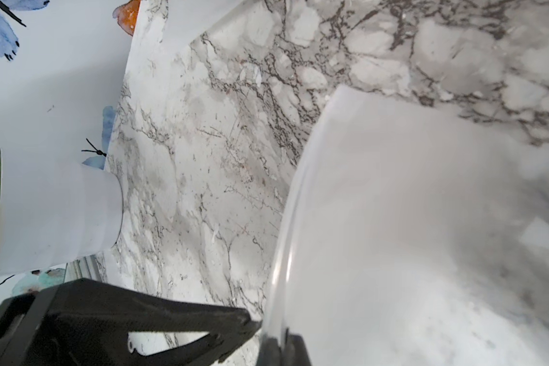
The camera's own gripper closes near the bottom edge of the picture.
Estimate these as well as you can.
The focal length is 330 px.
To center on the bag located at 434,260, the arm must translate right.
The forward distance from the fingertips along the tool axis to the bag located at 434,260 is 4.1 centimeters.
